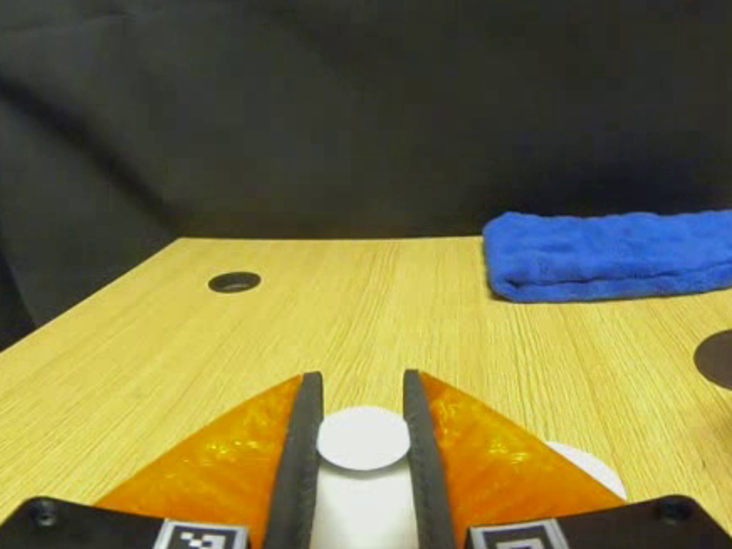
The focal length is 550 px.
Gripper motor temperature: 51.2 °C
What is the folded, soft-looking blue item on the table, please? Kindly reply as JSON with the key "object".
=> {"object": "towel"}
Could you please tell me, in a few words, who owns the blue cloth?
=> Sorry, the photo can't tell me.
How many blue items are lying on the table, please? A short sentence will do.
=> There is one blue item on the table.
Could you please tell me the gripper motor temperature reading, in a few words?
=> It reads 51.2 °C.
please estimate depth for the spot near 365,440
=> 12 centimeters
